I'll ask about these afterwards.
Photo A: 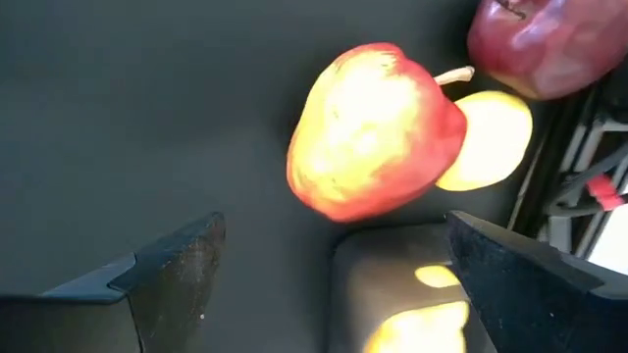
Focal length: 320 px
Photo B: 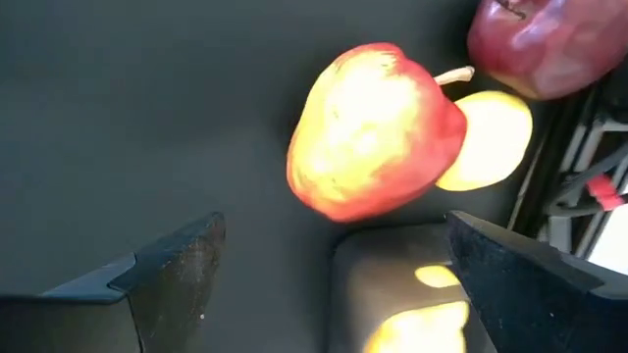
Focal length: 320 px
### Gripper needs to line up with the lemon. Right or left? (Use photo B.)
right

